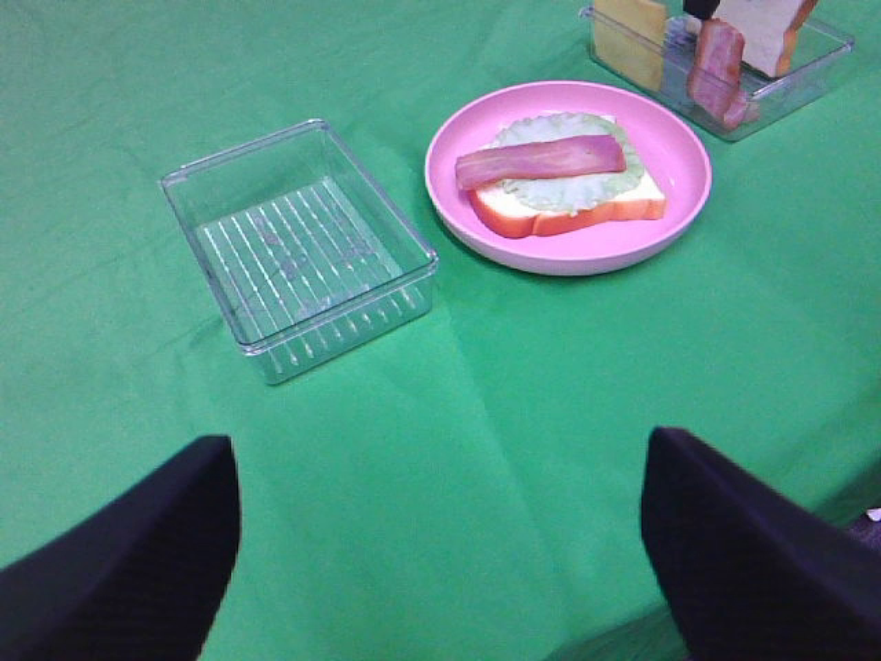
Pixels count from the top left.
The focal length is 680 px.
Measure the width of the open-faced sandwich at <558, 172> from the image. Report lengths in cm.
13.8
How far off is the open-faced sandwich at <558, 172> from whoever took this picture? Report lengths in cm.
50.6
